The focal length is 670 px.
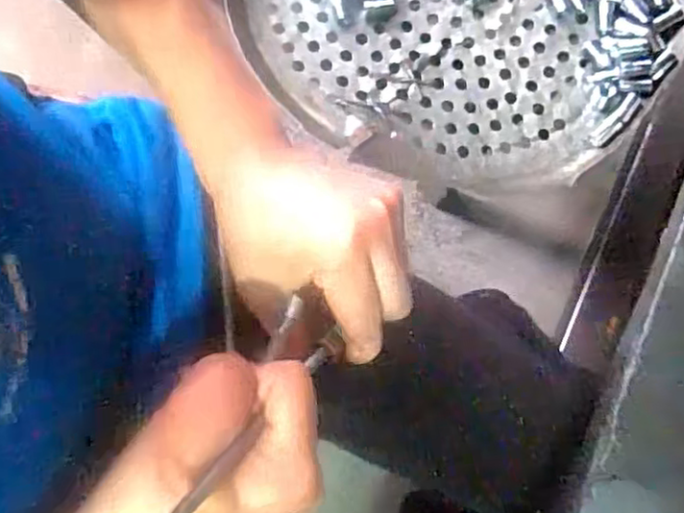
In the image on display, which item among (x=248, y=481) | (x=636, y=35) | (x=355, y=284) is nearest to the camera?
(x=248, y=481)

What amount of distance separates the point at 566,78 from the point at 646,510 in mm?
369

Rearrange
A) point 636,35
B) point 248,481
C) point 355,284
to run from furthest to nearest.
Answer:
point 636,35, point 355,284, point 248,481

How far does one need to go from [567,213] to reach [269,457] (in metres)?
0.735

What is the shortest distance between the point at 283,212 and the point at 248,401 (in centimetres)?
8.5

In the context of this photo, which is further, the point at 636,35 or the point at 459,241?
the point at 459,241

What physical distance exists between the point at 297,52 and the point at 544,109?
21.7 centimetres

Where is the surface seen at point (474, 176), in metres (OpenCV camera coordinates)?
(0.109, -0.067, 0.546)

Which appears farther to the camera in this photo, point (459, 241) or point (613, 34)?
point (459, 241)

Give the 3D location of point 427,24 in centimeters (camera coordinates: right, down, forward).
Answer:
(7.5, -20.5, 56.9)

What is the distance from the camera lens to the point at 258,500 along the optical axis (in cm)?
25.7

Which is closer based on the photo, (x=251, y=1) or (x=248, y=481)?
(x=248, y=481)

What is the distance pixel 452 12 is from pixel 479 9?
0.024m

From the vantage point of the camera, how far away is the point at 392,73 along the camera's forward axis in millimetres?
557

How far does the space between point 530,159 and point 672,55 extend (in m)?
0.150

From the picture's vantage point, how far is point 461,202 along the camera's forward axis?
3.042ft

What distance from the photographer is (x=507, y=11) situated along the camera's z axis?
22.55 inches

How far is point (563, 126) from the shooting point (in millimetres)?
559

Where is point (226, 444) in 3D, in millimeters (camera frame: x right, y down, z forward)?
(-43, 69, 258)

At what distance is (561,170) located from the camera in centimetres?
54.8

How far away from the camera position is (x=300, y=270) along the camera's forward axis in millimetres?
288

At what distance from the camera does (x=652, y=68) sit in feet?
1.784

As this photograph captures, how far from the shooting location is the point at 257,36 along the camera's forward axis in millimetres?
541
